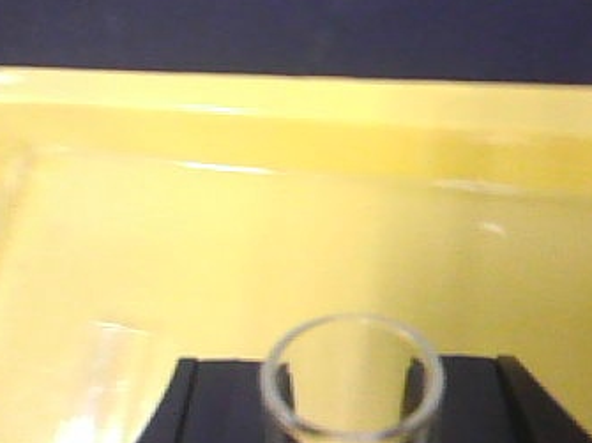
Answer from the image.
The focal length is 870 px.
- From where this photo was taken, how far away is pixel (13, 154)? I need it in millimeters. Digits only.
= 366
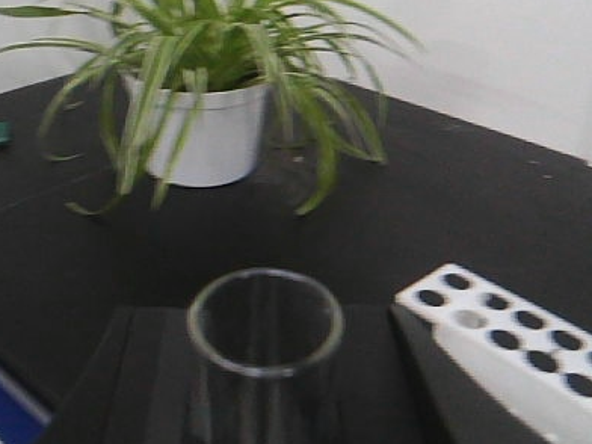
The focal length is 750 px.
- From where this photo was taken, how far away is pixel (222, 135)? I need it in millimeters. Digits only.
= 846
